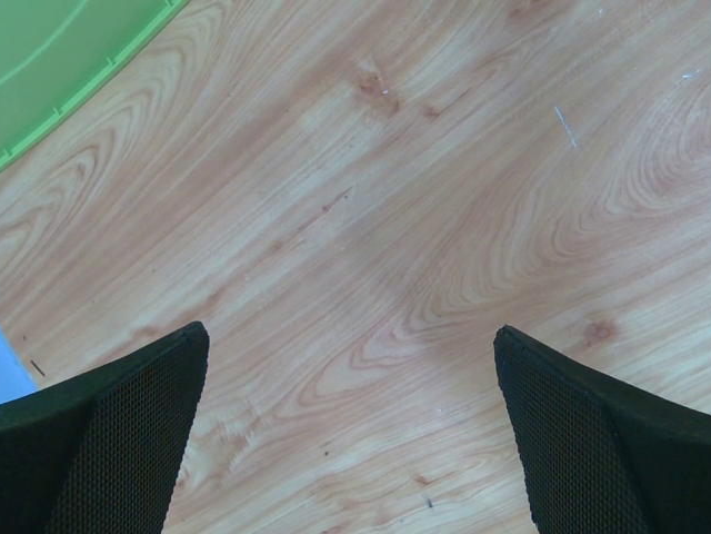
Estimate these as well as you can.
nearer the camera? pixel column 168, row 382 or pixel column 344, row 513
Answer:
pixel column 168, row 382
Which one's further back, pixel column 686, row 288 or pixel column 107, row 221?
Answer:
pixel column 107, row 221
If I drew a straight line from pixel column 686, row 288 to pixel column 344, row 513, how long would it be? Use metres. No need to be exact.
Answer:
0.23
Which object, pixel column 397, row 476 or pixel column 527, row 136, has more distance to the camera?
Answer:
pixel column 397, row 476
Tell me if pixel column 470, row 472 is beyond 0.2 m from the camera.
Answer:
yes
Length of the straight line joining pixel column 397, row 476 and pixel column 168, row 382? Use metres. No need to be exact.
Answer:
0.21
